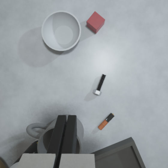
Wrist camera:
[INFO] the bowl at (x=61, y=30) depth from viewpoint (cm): 33.9
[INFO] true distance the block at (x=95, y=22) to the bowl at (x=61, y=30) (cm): 7.9
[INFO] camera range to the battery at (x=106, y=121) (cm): 33.5
